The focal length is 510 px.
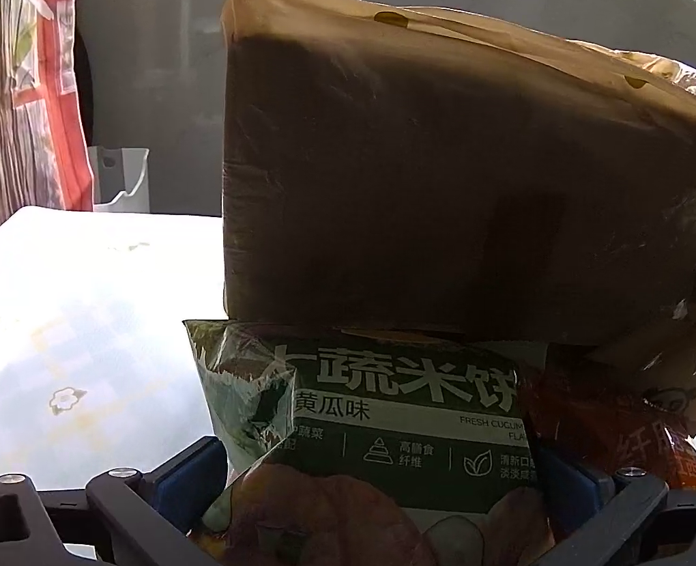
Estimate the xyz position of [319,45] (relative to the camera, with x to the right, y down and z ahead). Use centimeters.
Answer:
(-1.0, -7.6, 15.2)

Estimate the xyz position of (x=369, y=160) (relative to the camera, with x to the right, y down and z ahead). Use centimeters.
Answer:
(0.7, -4.2, 17.3)

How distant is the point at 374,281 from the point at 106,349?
0.231 m

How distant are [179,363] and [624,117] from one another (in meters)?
0.296

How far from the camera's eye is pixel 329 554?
110mm

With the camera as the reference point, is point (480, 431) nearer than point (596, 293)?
Yes

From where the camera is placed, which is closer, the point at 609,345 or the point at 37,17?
the point at 609,345

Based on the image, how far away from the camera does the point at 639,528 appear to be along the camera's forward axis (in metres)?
0.070

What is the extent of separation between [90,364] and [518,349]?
0.276 meters

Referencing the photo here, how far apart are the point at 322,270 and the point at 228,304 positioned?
0.045 m

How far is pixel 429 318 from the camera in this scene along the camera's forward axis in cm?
20.9

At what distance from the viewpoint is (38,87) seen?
571 mm

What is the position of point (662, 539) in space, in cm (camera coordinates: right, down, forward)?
(6.2, 4.9, 7.7)

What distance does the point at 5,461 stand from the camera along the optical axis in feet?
0.796

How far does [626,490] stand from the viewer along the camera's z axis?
3.24 inches

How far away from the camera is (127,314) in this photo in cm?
36.9

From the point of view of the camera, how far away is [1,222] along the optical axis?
0.538m

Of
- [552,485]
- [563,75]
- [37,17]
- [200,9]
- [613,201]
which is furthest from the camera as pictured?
[200,9]

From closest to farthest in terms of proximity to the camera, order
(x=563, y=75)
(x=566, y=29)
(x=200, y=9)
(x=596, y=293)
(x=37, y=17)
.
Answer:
(x=563, y=75) → (x=596, y=293) → (x=37, y=17) → (x=200, y=9) → (x=566, y=29)

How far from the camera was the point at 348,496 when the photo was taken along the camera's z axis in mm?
117

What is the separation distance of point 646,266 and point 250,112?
0.173 metres

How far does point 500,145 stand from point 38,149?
654mm

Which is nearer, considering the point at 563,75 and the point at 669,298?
the point at 563,75
